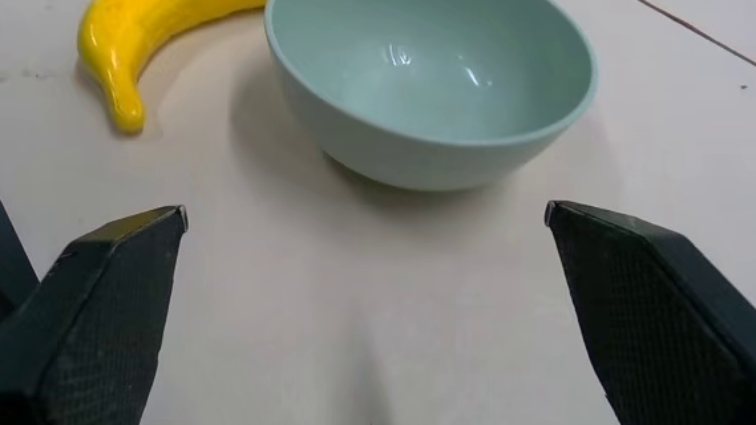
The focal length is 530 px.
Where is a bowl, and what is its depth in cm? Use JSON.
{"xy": [428, 64], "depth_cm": 26.5}
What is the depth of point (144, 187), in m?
0.216
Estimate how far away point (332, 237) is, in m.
0.210
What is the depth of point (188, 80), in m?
0.263
